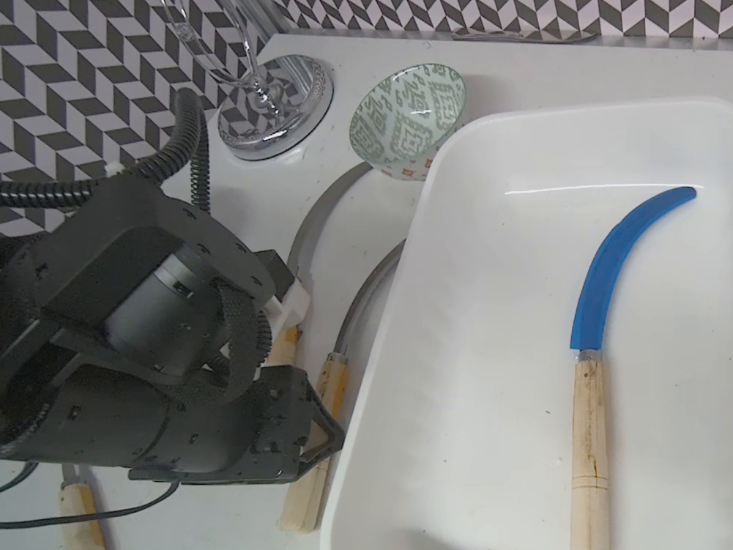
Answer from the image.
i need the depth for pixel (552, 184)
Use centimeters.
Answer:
~42.1 cm
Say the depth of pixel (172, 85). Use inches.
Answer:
~30.7 in
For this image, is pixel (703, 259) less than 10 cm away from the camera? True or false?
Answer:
False
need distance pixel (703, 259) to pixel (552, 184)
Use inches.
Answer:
~5.7 in
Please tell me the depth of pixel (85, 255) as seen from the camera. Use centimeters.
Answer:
~22.5 cm
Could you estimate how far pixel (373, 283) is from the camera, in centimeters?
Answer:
~46.7 cm
